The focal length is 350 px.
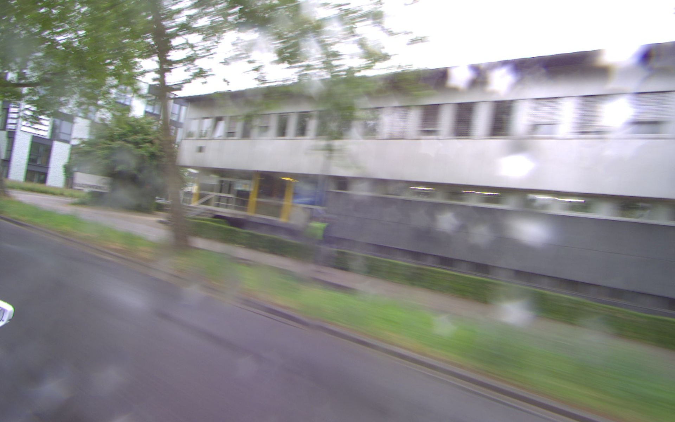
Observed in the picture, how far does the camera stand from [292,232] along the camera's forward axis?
65.6 feet

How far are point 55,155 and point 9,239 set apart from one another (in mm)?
49128

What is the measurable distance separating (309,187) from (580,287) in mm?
13531

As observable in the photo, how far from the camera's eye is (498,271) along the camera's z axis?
46.1 ft

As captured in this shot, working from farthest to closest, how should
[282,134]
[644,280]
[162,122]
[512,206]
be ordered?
[282,134], [512,206], [644,280], [162,122]

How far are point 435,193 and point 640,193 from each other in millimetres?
7050

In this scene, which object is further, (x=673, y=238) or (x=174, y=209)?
(x=673, y=238)

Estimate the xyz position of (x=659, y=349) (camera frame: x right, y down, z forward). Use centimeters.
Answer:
(667, 257, 722)

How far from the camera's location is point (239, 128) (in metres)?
22.6

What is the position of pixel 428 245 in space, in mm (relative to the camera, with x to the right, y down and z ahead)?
(4019, 1102, 15589)

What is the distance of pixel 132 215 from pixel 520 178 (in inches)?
915

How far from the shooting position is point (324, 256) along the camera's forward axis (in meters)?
10.9

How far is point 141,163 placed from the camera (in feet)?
97.9

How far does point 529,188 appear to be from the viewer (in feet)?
43.3

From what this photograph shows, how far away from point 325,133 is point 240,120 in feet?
9.68

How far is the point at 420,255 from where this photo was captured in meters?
15.9

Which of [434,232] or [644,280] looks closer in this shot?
[644,280]

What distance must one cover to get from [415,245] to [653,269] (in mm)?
8254

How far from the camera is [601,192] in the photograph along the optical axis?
12.0m

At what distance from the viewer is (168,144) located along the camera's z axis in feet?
27.2

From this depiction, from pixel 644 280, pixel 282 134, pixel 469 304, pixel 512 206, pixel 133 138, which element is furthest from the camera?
pixel 133 138

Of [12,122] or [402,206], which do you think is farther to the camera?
[12,122]

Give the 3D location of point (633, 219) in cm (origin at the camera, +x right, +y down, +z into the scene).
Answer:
(1016, -3, 1198)
